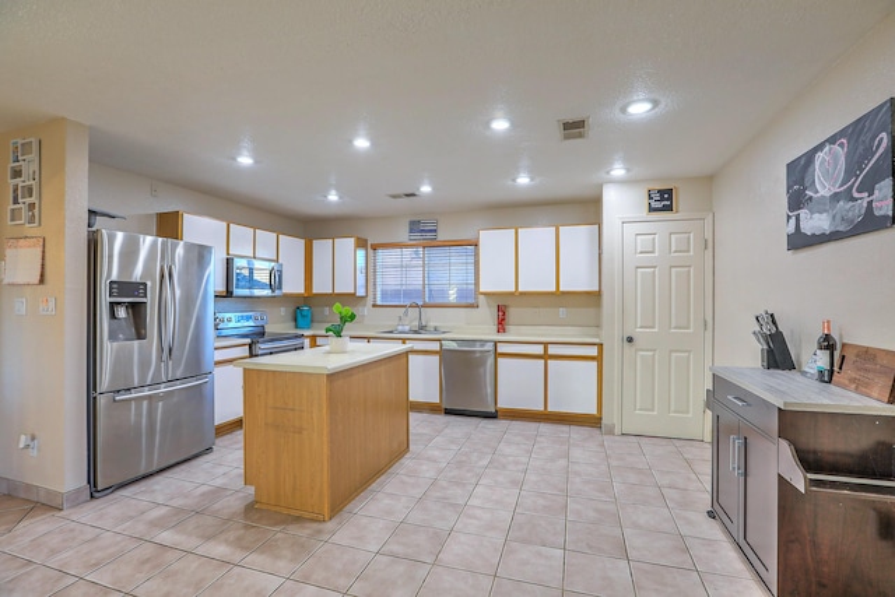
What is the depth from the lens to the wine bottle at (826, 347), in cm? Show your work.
Opposite edges: (829, 319), (822, 382)
True span parallel to the image plane ≈ 29.2 cm
Span in pixels = √((829 − 822)² + (382 − 319)²) = 63 px
Focal length ≈ 410 px
Depth = focal length × true span ÷ span in pixels = 410 × 29.2 ÷ 63 = 190.0 cm
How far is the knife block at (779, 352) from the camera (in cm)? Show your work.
Opposite edges: (770, 332), (784, 370)
True span parallel to the image plane ≈ 22.4 cm
Span in pixels = √((784 − 770)² + (370 − 332)²) = 40 px
Depth = focal length × true span ÷ span in pixels = 410 × 22.4 ÷ 40 = 229.6 cm
